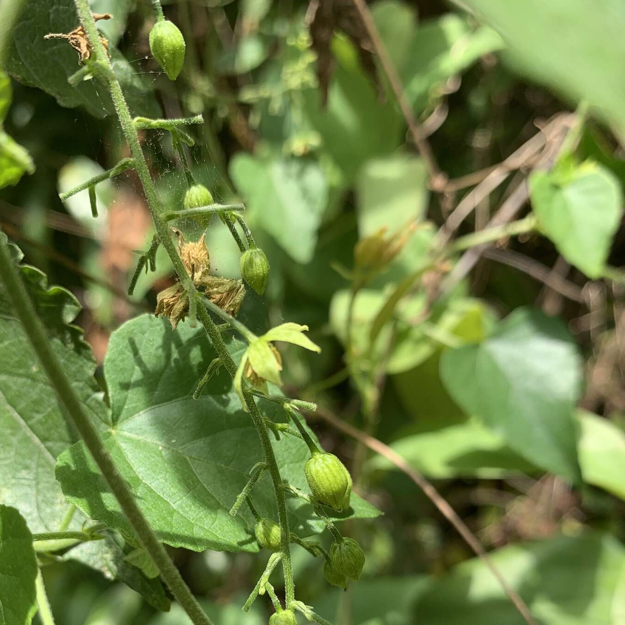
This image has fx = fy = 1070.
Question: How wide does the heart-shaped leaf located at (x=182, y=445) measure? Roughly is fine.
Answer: 5 cm.

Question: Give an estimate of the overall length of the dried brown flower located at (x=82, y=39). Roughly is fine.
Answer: 1 cm.

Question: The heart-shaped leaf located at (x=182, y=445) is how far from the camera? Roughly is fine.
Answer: 20 cm.

